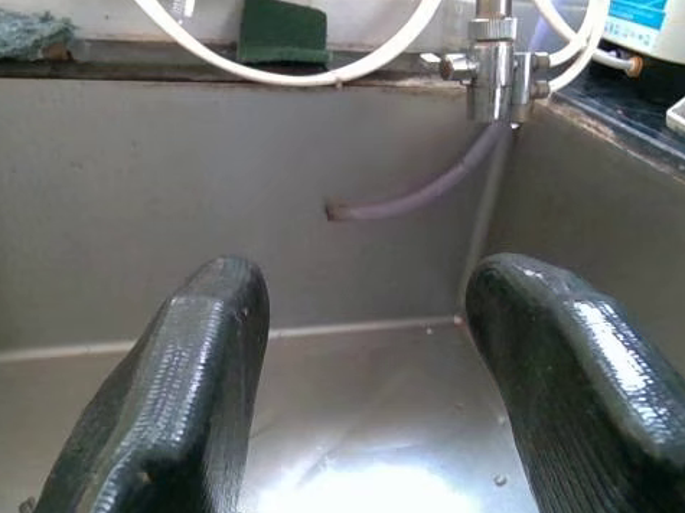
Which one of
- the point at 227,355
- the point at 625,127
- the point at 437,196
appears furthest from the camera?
the point at 437,196

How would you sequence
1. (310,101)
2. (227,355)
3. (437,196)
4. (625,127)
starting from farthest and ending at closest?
(437,196), (310,101), (625,127), (227,355)

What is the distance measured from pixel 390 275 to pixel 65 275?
24.8cm

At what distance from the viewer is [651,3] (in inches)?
14.80

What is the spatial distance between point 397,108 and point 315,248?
123mm

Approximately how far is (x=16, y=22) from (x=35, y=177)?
95 millimetres

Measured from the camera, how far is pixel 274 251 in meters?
0.436

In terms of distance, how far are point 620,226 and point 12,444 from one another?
404 mm

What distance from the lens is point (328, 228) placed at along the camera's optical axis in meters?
0.438

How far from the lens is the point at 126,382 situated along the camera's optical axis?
0.063 metres

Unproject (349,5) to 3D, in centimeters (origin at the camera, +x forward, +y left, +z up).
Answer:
(41.0, -0.5, 18.5)

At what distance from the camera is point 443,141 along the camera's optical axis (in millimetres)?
423

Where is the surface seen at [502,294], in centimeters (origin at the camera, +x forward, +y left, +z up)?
(9.1, -2.5, -0.6)

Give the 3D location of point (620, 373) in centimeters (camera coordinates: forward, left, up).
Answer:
(6.3, -3.0, -1.3)

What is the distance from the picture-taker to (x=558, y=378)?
0.235 ft

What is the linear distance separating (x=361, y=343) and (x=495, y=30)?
283 mm

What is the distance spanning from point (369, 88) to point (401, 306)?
7.71 inches

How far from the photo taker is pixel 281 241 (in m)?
0.433

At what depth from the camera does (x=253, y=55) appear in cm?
36.6

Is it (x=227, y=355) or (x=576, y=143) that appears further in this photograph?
(x=576, y=143)

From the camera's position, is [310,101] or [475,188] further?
[475,188]

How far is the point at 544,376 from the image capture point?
0.076 meters

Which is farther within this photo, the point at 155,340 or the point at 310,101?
the point at 310,101
